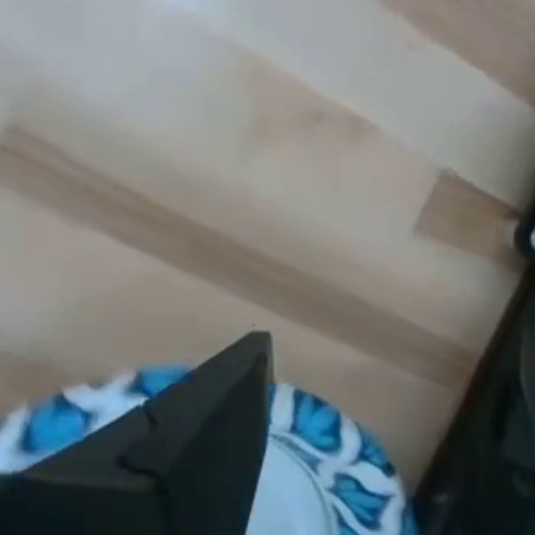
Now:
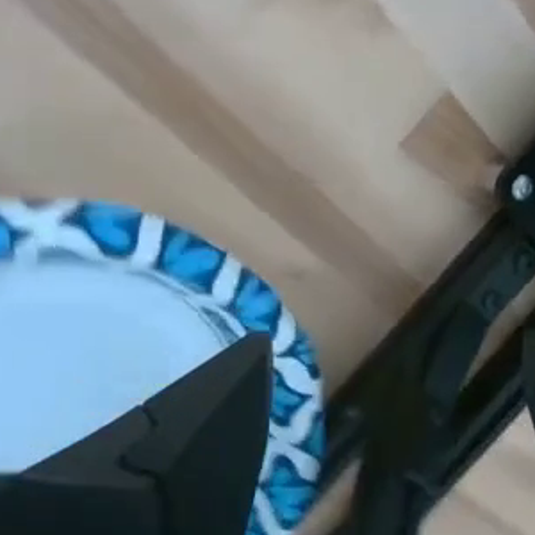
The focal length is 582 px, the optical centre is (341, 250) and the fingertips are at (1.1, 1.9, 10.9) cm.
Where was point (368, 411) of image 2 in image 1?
[454, 493]
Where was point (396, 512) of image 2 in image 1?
out of view
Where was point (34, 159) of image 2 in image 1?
[91, 342]
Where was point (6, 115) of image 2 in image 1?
[60, 309]
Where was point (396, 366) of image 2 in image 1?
[471, 441]
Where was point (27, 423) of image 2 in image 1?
out of view
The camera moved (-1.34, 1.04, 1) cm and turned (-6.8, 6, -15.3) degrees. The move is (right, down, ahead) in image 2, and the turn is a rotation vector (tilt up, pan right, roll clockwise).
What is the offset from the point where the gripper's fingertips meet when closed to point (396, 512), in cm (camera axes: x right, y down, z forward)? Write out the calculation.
In image 1: out of view, so can't triangulate
Estimated depth ~ 21.3 cm
Right of the camera = (x - centre x) * depth / focal length = (396 - 341) * 21.3 / 582 = 2.0 cm
Down from the camera = (y - centre y) * depth / focal length = (512 - 250) * 21.3 / 582 = 9.6 cm
Offset = (right, down, depth) - fingertips = (2.0, 9.6, 21.3) - (1.1, 1.9, 10.9) = (0.9, 7.7, 10.4) cm
Would closing now pinch that exact spot? no
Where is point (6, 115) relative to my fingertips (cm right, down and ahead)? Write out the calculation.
In image 1: (60, 309)
Lens distortion: small
Without the rotation = (60, 309) rotated by (6.8, -6, 15.3) degrees = (-16, 153)
Shift in y = 153 - 115 = 38 px
Pixels from centre = 153 - 250 = -97 px
Depth = (focal length * move down - pixels from centre * move ahead) / shift = (582 * 1.04 - (-97) * 1) / 38 = (605.28 - (-97)) / 38 = 702.28 / 38 = 18.5 cm
Right of the camera ~ -10.8 cm
Down from the camera ~ -4.4 cm
Offset = (right, down, depth) - fingertips = (-10.8, -4.4, 18.5) - (1.1, 1.9, 10.9) = (-11.9, -6.3, 7.6) cm
Would closing now pinch that exact spot? no
